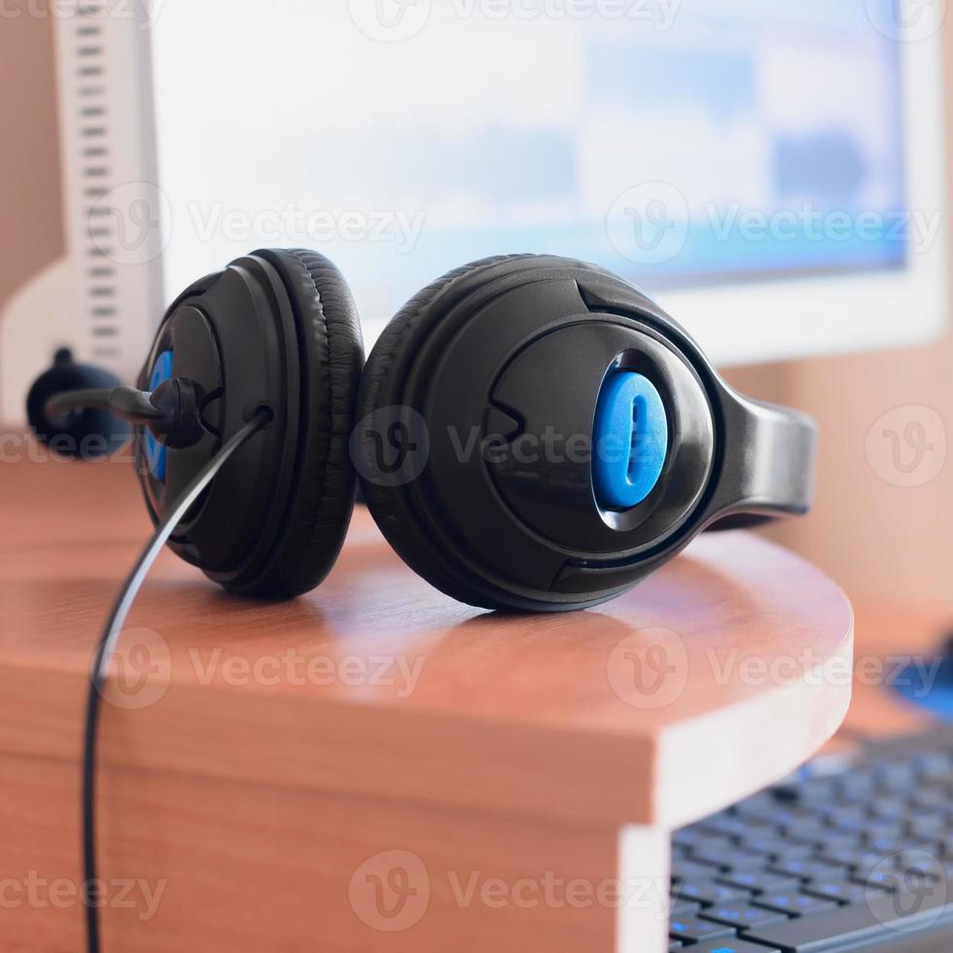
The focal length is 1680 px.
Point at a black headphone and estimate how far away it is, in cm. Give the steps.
Position in the image: (445, 431)
Opposite edges: (31, 413), (813, 454)
Apparent size = sqrt((813 - 31)^2 + (454 - 413)^2) = 783 px
Real size: about 19.2 cm
Depth = focal length * real size / apparent size = 1680 * 19.2 / 783 = 41.2 cm
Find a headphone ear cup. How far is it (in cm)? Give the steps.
Position in the image: (316, 427)
Opposite edges: (304, 590), (325, 258)
Apparent size = sqrt((325 - 304)^2 + (590 - 258)^2) = 333 px
Real size: about 8.2 cm
Depth = focal length * real size / apparent size = 1680 * 8.2 / 333 = 41.4 cm
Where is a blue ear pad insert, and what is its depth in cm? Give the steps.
Position in the image: (628, 441)
Opposite edges: (622, 509), (633, 370)
Apparent size = sqrt((633 - 622)^2 + (509 - 370)^2) = 139 px
Real size: about 3.4 cm
Depth = focal length * real size / apparent size = 1680 * 3.4 / 139 = 41.1 cm
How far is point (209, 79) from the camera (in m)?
0.576
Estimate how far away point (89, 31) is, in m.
0.582
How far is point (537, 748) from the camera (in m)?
0.346
